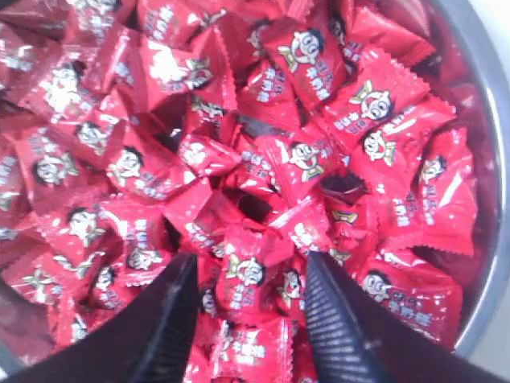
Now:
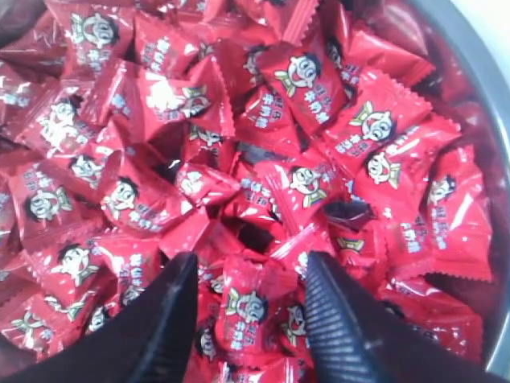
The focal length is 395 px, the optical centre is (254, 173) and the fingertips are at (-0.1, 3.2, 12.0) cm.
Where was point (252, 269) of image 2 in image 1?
[252, 238]
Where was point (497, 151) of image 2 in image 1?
[488, 135]
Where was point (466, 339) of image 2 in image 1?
[446, 307]
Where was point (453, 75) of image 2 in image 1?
[452, 56]
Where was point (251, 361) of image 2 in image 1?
[249, 320]
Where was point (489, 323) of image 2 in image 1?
[468, 293]
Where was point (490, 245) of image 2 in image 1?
[474, 223]
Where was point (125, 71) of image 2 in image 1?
[128, 39]
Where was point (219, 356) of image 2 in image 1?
[219, 314]
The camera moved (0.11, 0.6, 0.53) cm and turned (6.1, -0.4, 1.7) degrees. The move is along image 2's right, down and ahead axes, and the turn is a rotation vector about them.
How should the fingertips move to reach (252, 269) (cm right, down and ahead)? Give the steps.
Same point in image 1: (252, 238)
Lens distortion: small
Without the rotation = (252, 238) rotated by (-6.1, 0.4, -1.7) degrees = (257, 282)
Disparity in y = 282 - 269 = 13 px
Pixels from centre = 282 - 173 = 109 px
Depth = (focal length * move down - pixels from centre * move ahead) / disparity = (395 * 0.6 - 109 * 0.53) / 13 = (237 - 57.77) / 13 = 179.23 / 13 = 13.8 cm
Right of the camera = (x - centre x) * depth / focal length = (252 - 254) * 13.8 / 395 = -0.1 cm
Down from the camera = (y - centre y) * depth / focal length = (269 - 173) * 13.8 / 395 = 3.4 cm
From the fingertips = (right, down, depth) - fingertips = (-0.1, 3.4, 13.8) - (-0.1, 3.2, 12.0) = (0.0, 0.2, 1.8) cm
Is that point where the fingertips would close? no
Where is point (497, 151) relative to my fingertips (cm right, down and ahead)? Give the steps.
Same point in image 1: (488, 135)
Lens distortion: small
Without the rotation = (488, 135) rotated by (-6.1, 0.4, -1.7) degrees = (490, 170)
Disparity in y = 170 - 151 = 19 px
Pixels from centre = 170 - 173 = -3 px
Depth = (focal length * move down - pixels from centre * move ahead) / disparity = (395 * 0.6 - (-3) * 0.53) / 19 = (237 - (-1.59)) / 19 = 238.59 / 19 = 12.6 cm
Right of the camera: about 7.6 cm
Down from the camera: about -0.7 cm
From the fingertips = (right, down, depth) - fingertips = (7.6, -0.7, 12.6) - (-0.1, 3.2, 12.0) = (7.7, -3.9, 0.6) cm
Is that point where the fingertips would close? no
